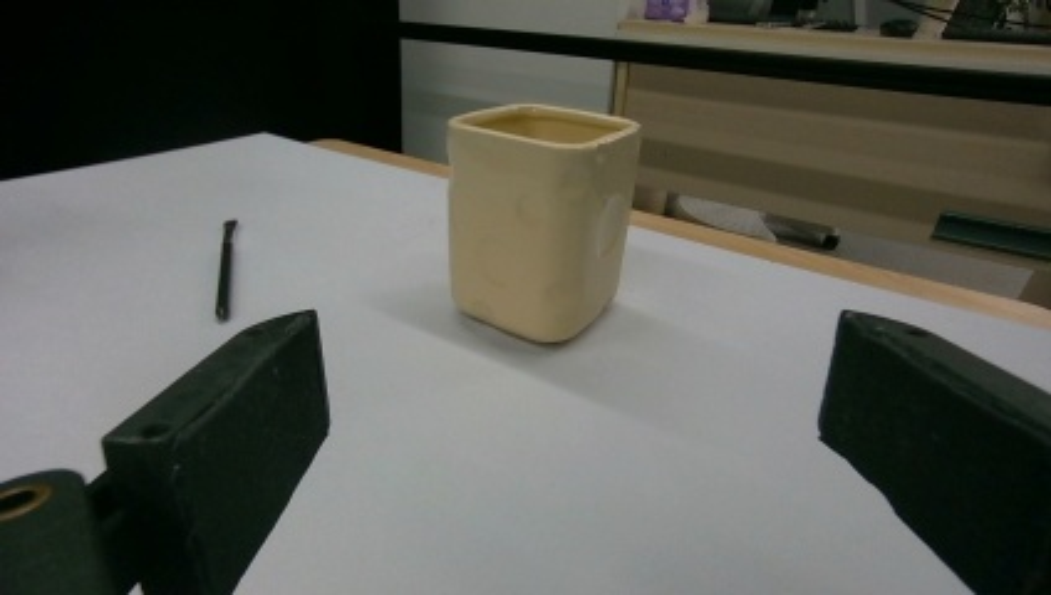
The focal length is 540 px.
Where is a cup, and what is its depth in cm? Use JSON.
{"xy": [541, 221], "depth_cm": 24.9}
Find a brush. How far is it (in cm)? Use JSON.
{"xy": [226, 268], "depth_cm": 34.3}
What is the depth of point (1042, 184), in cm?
108.9
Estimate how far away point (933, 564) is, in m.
0.184
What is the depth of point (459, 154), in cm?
26.1
